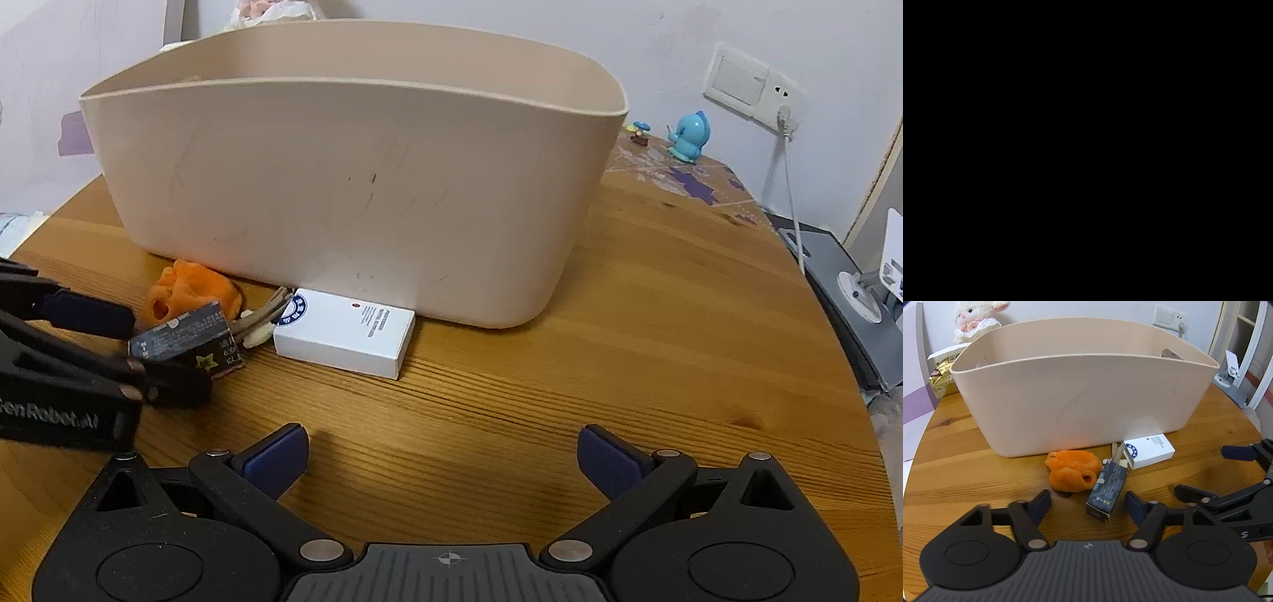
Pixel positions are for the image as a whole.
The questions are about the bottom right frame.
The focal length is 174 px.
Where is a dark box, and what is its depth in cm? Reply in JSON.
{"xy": [1108, 491], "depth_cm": 14.7}
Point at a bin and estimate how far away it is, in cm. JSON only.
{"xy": [1083, 398], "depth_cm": 13.3}
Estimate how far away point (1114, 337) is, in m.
0.268
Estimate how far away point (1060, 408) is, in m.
0.136
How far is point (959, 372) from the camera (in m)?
0.088
